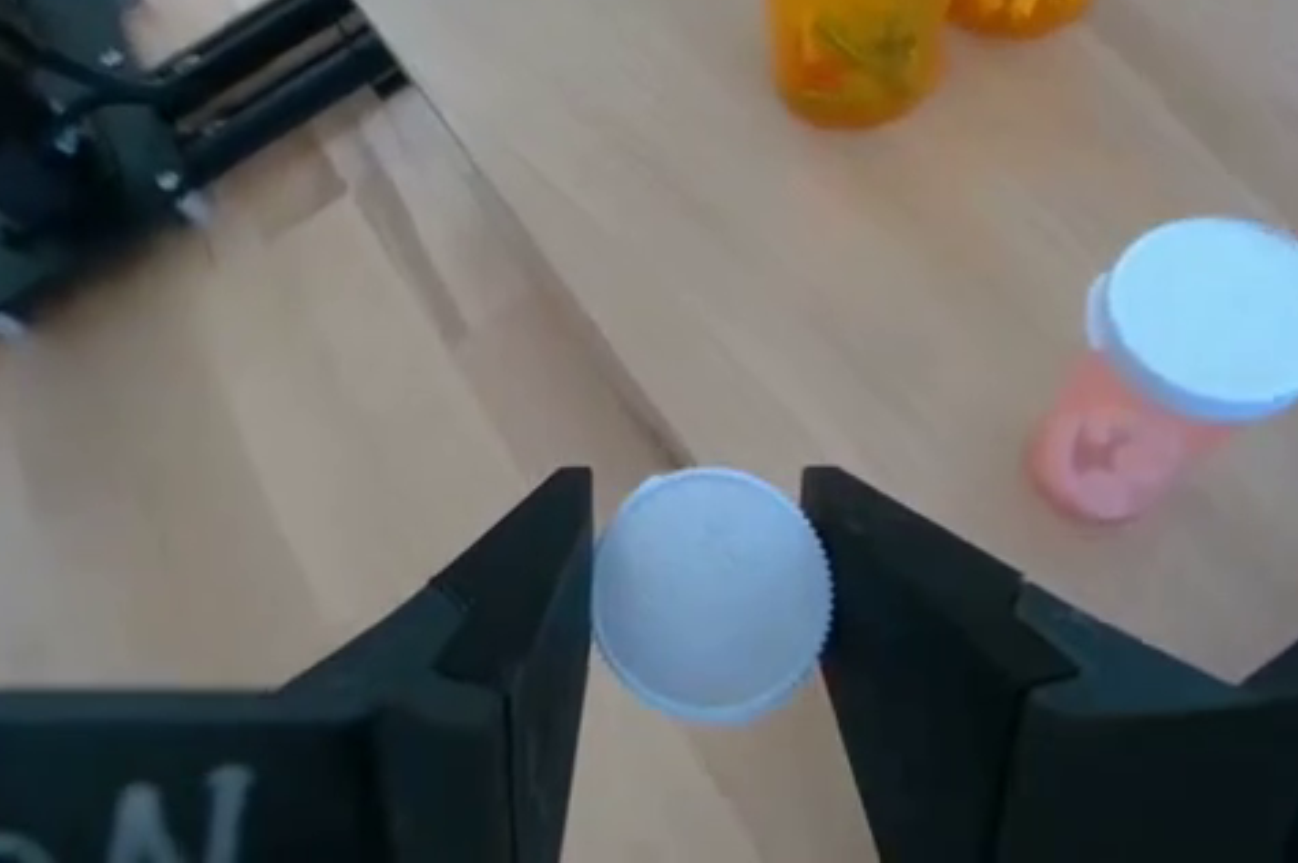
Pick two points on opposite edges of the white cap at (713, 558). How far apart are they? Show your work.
Real size ≈ 2.6 cm
Edge pixels: (713, 468), (713, 722)
Apparent size = 722 − 468 = 254 px
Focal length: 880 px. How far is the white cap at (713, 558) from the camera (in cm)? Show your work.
Depth = focal length × real size ÷ apparent size = 880 × 2.6 ÷ 254 = 9.0 cm
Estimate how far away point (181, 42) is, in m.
0.50
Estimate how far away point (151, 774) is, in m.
0.03
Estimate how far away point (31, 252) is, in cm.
41.5
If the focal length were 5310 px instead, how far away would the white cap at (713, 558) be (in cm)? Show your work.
Depth = focal length × real size ÷ apparent size = 5310 × 2.6 ÷ 254 = 54.4 cm
